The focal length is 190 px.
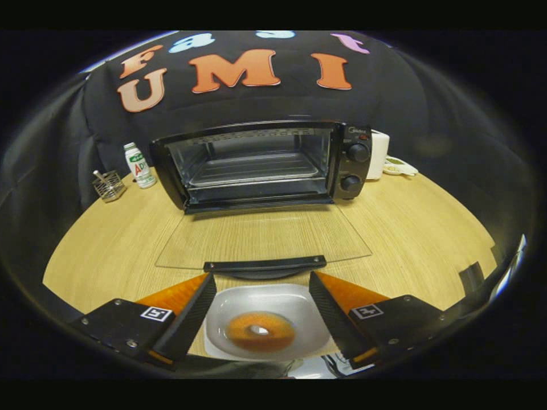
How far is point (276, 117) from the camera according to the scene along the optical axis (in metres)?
0.792

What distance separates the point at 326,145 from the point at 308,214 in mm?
148

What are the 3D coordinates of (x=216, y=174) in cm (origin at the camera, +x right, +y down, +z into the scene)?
(-11.6, -7.3, 36.9)

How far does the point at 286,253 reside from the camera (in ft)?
0.885

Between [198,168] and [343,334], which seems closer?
[343,334]

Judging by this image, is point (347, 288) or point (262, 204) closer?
point (347, 288)

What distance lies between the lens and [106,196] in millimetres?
447

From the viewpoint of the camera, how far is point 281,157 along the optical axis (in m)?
0.441

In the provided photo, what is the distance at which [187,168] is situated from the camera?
0.333m

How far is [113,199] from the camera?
45.8 cm

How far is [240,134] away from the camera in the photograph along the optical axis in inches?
10.55

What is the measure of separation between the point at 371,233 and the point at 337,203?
10.7 cm

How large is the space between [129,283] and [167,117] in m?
0.902

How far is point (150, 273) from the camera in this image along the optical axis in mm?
235

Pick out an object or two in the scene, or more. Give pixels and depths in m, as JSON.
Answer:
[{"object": "doughnut", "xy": [261, 331], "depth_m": 0.166}, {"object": "open oven door", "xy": [263, 236], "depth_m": 0.304}, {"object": "pale tabletop", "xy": [406, 228], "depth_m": 0.293}]

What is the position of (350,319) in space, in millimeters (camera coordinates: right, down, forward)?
(39, 64, 69)

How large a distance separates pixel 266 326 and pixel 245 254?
0.130 metres
